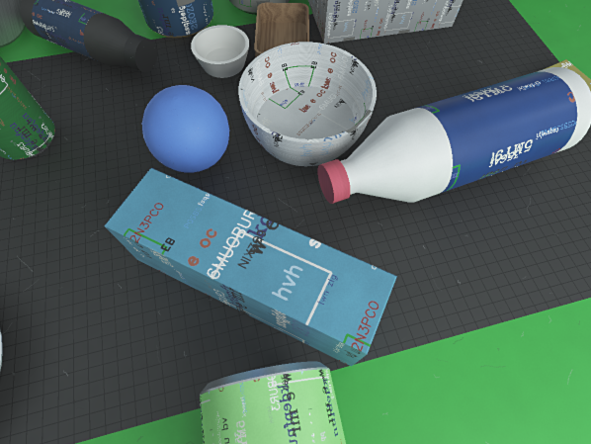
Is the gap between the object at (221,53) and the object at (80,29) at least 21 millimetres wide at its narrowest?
Yes.

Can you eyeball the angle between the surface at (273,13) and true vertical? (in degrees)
Around 0 deg.

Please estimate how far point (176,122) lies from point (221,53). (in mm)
Around 158 millimetres.

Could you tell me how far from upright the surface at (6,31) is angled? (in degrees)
Around 0 deg.

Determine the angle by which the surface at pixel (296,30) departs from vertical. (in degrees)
Around 90 deg.

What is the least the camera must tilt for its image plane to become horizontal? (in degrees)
Around 28 deg.

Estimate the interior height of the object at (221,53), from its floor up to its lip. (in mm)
Around 19 millimetres.

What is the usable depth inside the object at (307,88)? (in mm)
Around 38 millimetres.

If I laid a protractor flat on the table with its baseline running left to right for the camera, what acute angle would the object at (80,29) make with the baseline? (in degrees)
Around 27 deg.

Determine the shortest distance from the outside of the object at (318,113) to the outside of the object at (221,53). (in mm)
Around 36 millimetres.

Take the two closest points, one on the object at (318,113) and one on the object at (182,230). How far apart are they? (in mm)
Around 71 millimetres.

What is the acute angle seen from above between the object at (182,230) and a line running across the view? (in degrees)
Around 26 deg.

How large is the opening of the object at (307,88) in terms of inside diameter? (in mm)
Around 106 millimetres.

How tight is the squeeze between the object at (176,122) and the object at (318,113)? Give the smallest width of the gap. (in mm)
Around 14 millimetres.

